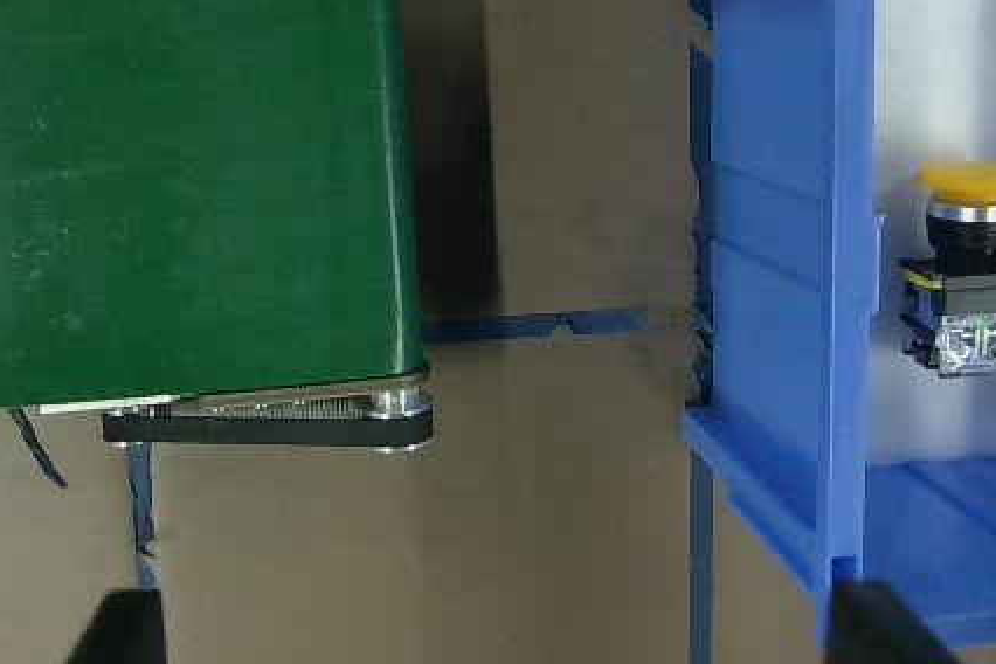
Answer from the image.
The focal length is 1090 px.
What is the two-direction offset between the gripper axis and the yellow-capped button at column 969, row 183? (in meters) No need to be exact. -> 0.20 m to the right, 0.04 m up
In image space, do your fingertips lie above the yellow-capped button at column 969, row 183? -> no
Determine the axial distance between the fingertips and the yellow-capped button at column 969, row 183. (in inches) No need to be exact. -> approximately 10 in
